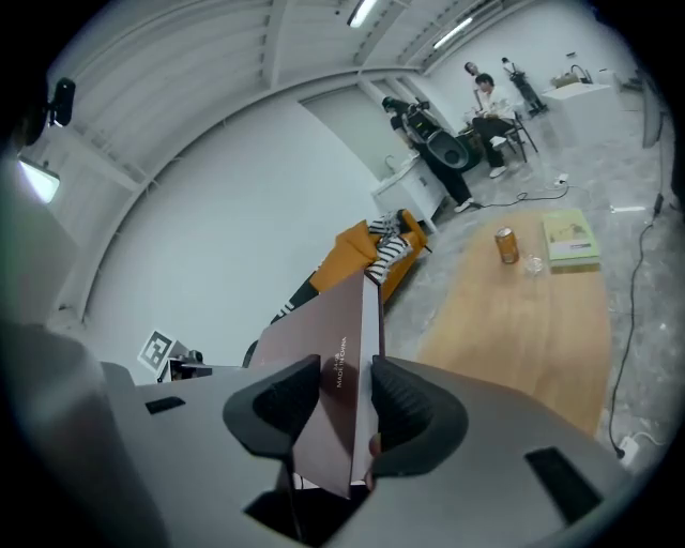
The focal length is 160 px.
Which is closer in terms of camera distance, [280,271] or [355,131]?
[280,271]

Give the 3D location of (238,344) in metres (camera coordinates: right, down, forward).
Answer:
(-1.174, 0.743, 1.471)

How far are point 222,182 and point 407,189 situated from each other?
2.05 metres

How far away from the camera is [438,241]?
1633mm

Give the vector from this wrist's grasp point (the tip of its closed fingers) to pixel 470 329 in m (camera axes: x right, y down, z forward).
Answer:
(0.373, 0.107, 0.293)

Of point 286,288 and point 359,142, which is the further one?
point 359,142

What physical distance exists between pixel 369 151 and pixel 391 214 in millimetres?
1543

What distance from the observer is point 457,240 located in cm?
141.4

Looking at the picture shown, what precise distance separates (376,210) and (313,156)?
106.7cm

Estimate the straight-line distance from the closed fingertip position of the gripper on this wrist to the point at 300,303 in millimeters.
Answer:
1613

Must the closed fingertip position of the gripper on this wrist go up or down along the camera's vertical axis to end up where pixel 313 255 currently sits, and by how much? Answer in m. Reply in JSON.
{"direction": "up", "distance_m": 0.275}

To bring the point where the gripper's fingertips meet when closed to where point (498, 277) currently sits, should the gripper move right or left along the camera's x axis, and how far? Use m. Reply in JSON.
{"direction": "right", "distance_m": 0.511}

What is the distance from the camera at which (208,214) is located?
1.31 m

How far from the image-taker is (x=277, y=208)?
63.00 inches

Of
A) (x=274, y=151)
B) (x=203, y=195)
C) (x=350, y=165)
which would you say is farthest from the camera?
(x=350, y=165)

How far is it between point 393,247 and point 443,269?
49.1 centimetres

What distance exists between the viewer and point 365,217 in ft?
6.61

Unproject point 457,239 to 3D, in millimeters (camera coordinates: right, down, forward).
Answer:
(1107, -362, 1420)

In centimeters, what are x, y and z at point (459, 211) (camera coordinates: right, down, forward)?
(139.5, -79.3, 169.3)

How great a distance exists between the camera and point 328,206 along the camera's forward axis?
181.9 cm

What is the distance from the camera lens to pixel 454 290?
0.56 metres

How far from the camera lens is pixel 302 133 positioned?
5.383ft

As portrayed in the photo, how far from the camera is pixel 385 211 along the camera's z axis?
210.5cm

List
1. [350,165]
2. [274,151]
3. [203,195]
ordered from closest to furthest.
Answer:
[203,195] < [274,151] < [350,165]

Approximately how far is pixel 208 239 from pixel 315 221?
116.7 cm

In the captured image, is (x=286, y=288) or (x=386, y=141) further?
(x=386, y=141)

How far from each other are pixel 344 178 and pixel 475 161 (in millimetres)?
2711
